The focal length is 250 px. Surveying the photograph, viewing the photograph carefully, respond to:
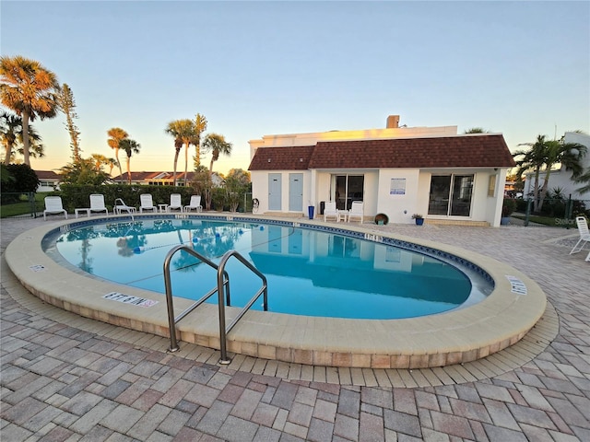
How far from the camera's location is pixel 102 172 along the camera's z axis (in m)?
16.0

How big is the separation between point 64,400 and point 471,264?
270 inches

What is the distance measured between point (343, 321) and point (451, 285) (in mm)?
3694

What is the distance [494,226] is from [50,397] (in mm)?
14374

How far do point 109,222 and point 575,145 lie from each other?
27.9 meters

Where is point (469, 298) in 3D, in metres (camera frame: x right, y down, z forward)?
(2.98, 1.33, 4.23)

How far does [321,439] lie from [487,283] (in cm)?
479

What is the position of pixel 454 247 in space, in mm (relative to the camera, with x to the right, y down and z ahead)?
(4445, 730, 6902)

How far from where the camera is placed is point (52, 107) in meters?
18.9

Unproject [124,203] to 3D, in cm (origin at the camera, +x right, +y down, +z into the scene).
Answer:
(-1045, -110, 1527)

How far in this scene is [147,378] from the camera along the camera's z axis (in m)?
2.02

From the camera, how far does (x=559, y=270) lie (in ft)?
17.4

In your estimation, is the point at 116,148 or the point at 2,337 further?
the point at 116,148

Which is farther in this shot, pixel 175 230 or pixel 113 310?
pixel 175 230

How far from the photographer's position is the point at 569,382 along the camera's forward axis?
6.85ft

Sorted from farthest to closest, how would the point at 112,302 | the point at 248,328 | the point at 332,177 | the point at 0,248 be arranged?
the point at 332,177, the point at 0,248, the point at 112,302, the point at 248,328

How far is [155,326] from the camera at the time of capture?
2660mm

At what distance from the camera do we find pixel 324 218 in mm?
13195

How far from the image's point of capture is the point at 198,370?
7.01 ft

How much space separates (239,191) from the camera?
15945 millimetres

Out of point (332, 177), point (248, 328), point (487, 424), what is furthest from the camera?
point (332, 177)

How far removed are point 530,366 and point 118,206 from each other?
1602cm
